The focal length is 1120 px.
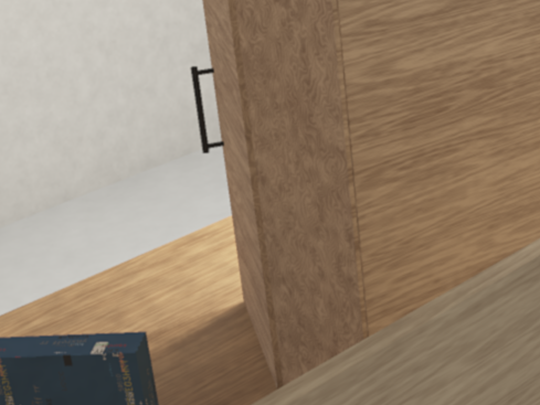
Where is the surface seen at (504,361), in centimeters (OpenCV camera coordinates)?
(19.4, 13.2, 92.1)

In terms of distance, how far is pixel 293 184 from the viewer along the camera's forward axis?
1434mm

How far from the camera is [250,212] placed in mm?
1596

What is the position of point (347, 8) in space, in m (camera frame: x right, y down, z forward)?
(0.086, -0.217, 1.241)

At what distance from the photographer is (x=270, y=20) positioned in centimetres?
136.2

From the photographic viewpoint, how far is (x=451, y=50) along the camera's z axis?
1.337 metres

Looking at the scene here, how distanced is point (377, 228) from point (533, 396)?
423 mm

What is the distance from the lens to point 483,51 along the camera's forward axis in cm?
136.4

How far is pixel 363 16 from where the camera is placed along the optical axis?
1.256 metres

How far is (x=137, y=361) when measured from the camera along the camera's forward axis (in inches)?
55.80

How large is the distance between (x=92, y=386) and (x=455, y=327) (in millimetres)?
697

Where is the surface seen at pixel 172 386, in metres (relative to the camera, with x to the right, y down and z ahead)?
(-0.146, 0.278, 1.698)

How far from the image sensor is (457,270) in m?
1.444

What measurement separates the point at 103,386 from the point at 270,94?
428mm

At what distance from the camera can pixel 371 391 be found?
0.816 m

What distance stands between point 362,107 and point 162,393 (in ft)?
2.030
